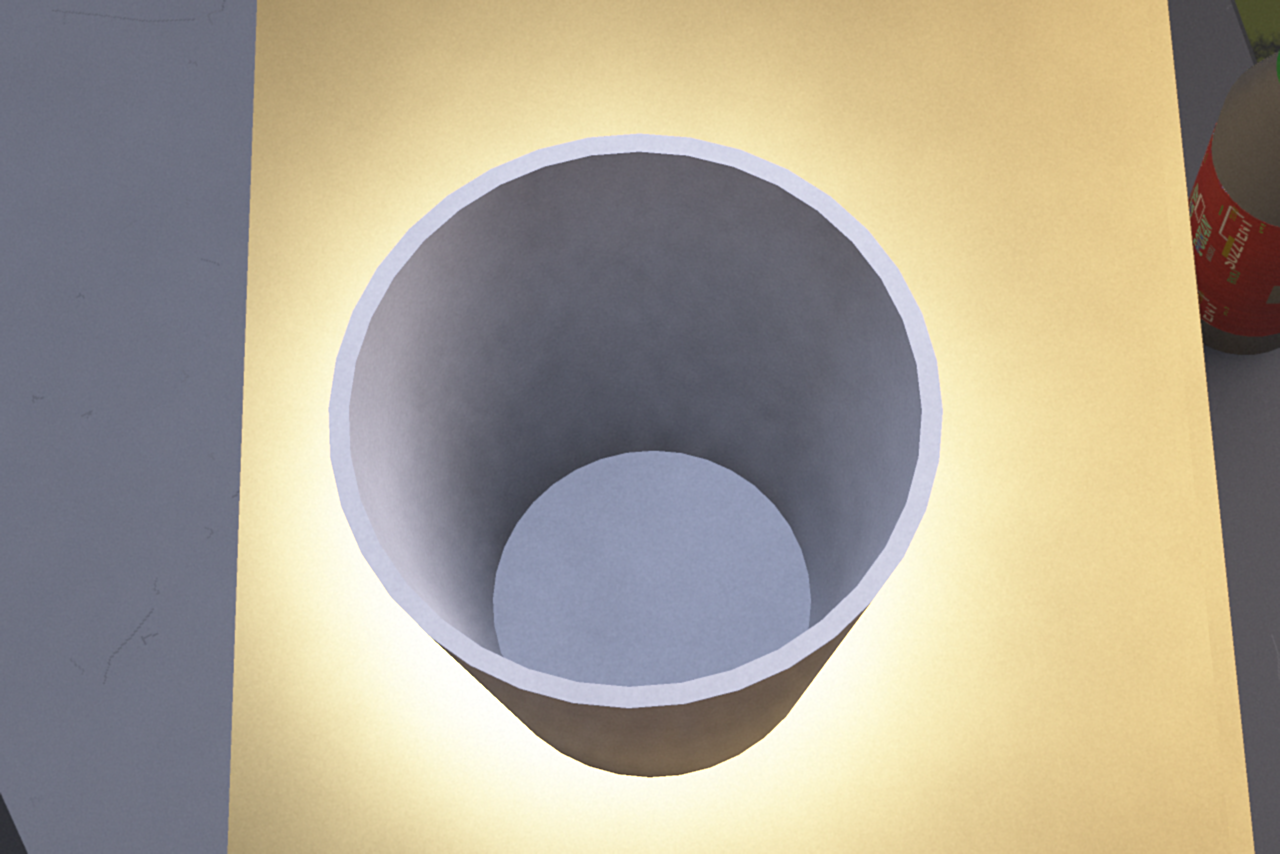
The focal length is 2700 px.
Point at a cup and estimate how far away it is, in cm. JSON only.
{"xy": [637, 440], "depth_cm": 48.1}
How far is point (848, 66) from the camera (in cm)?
51.5
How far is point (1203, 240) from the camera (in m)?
0.783
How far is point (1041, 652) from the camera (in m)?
0.473
